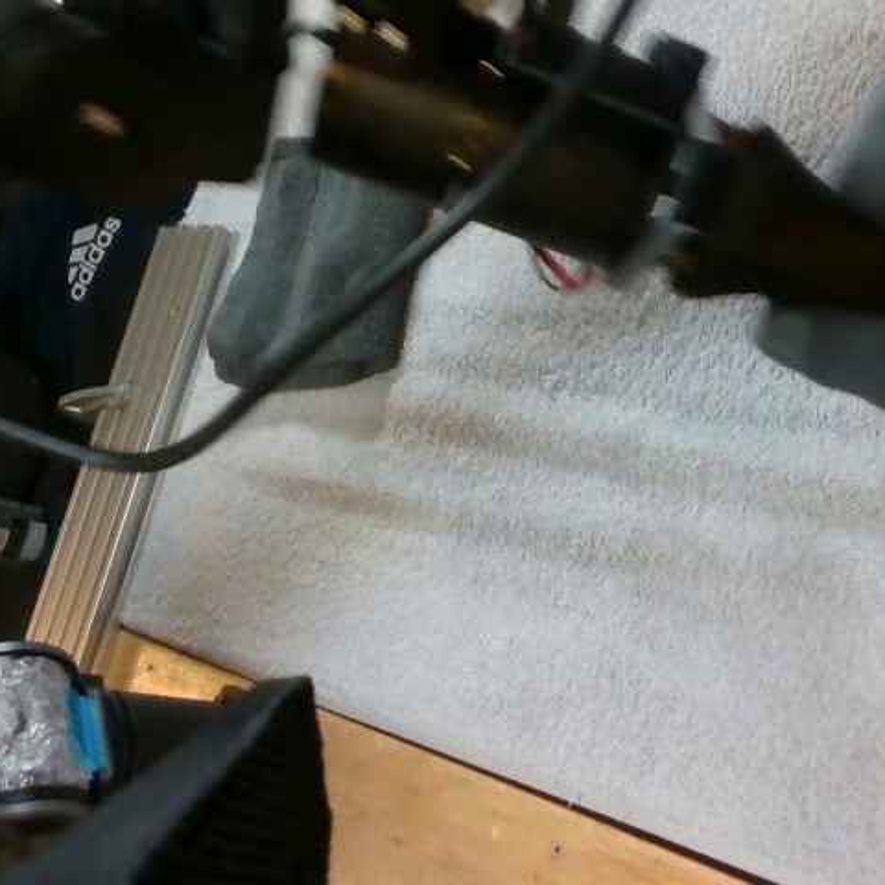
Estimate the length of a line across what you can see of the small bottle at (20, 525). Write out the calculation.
Physical size ≈ 10.3 cm
Endpoints: (20, 504), (20, 565)
Size in pixels = 565 - 504 = 61 px
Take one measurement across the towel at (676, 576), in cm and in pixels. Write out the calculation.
Physical size ≈ 20.0 cm
Endpoints: (588, 806), (763, 354)
Size in pixels = sqrt((763 - 588)^2 + (806 - 354)^2) = 485 px
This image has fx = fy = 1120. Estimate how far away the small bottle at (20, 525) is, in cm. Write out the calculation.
Depth = focal length * physical size / size in pixels = 1120 * 10.3 / 61 = 189.1 cm
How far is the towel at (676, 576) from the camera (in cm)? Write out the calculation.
Depth = focal length * physical size / size in pixels = 1120 * 20.0 / 485 = 46.2 cm
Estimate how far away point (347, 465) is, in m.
0.629
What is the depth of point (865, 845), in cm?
38.2
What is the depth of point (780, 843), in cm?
40.3
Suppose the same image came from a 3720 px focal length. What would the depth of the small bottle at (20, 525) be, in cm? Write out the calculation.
Depth = focal length * physical size / size in pixels = 3720 * 10.3 / 61 = 628.1 cm
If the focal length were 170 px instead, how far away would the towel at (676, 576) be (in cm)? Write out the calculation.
Depth = focal length * physical size / size in pixels = 170 * 20.0 / 485 = 7.0 cm
